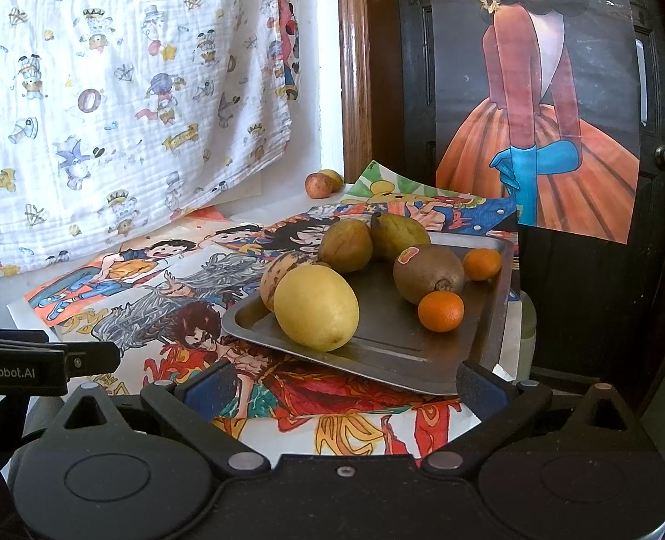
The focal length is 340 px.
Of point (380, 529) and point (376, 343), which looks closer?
point (380, 529)

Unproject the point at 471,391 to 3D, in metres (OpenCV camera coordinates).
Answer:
(0.048, 0.042, 0.104)

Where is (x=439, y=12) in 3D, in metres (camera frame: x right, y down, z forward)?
(0.293, -0.736, 0.723)

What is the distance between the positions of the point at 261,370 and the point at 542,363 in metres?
1.062

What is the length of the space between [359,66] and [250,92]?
289 millimetres

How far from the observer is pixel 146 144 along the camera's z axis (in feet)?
1.389

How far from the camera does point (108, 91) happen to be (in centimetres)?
34.5

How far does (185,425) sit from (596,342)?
1.152 metres

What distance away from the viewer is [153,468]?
47 mm

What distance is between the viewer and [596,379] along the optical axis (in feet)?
2.759

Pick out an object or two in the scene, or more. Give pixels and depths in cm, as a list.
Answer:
- orange skirt (560,195): 74.8 cm
- large yellow lemon (316,305): 20.8 cm
- grey metal tray (438,345): 22.5 cm
- yellowish fruit (334,177): 78.8 cm
- brown kiwi (429,273): 25.4 cm

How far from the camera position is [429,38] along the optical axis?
0.776 metres

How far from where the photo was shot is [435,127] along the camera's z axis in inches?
34.36

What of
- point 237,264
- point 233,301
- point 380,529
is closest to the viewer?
point 380,529

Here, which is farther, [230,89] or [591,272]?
[591,272]

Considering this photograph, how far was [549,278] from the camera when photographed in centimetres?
84.2

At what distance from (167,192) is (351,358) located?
41.8 cm

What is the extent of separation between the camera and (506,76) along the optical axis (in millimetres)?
708
